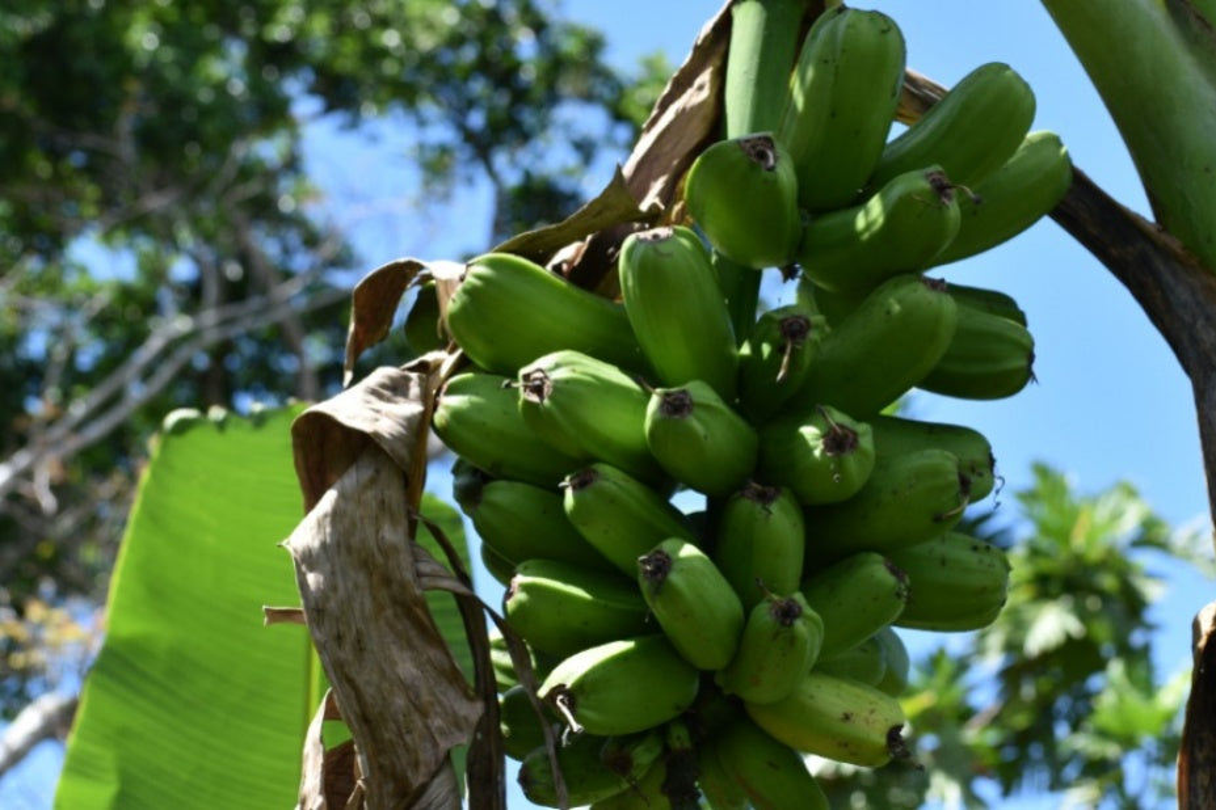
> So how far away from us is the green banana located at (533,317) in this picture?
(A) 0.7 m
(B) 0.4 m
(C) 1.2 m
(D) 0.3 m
C
